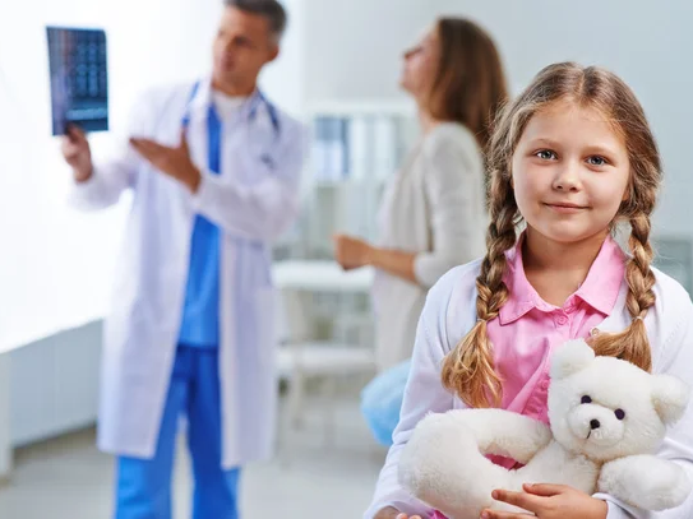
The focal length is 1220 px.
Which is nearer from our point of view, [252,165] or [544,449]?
[544,449]

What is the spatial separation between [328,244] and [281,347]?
0.62m

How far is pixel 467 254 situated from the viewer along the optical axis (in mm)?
2355

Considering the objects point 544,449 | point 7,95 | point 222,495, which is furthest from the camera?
point 222,495

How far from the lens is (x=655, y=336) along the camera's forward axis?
107 cm

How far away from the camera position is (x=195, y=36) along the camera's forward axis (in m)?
3.25

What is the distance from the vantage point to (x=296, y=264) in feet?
15.7

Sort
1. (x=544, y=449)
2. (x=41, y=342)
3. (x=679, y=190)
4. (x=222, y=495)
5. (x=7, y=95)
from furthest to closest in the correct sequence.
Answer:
(x=679, y=190) → (x=41, y=342) → (x=222, y=495) → (x=7, y=95) → (x=544, y=449)

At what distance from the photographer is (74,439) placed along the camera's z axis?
14.4 ft

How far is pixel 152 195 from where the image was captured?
8.57ft

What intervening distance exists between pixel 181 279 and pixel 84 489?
4.87 feet

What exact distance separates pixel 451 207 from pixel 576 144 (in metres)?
1.28

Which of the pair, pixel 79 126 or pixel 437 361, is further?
pixel 79 126

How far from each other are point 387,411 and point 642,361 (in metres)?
0.73

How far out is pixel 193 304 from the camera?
262 centimetres

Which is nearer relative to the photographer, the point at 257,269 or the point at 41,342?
the point at 257,269

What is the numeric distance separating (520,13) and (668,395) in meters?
5.12

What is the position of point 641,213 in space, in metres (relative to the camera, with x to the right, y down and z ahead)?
(0.28, -0.04, 1.15)

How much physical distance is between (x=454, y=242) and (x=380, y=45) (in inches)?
140

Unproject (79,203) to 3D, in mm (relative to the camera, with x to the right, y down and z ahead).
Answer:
(-552, -116, 2529)

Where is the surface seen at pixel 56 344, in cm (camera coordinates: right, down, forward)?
(-98, 29, 413)

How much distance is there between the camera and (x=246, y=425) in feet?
8.79

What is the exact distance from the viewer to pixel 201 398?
2.64 m
